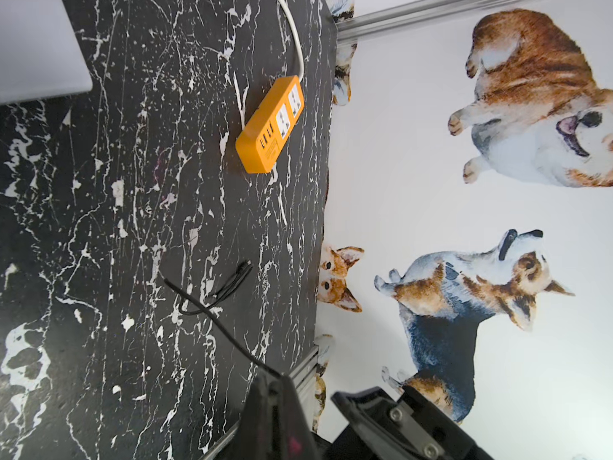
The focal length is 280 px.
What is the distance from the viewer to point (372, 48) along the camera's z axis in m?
0.70

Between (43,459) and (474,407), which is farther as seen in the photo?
(474,407)

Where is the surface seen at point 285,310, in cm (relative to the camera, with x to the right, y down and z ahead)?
(-4.2, 13.8, 52.0)

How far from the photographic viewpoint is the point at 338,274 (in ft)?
2.37

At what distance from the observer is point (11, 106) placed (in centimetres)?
14.6

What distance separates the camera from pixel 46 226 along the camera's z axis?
165 millimetres

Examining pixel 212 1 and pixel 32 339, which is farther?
pixel 212 1

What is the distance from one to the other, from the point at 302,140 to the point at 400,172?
0.27 meters

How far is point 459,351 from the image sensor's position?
63.1 cm

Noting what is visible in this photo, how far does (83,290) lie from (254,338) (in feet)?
0.91

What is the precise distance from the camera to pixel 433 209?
2.142 feet

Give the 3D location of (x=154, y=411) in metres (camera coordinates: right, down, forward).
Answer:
(-0.148, 0.165, 0.258)

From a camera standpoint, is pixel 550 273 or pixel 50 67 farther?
pixel 550 273

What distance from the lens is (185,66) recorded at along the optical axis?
262mm

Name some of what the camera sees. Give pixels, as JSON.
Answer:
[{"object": "thin black cable", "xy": [206, 309]}]

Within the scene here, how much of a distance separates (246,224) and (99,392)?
0.758ft

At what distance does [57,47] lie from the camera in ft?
0.47

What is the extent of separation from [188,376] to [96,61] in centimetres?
28.9
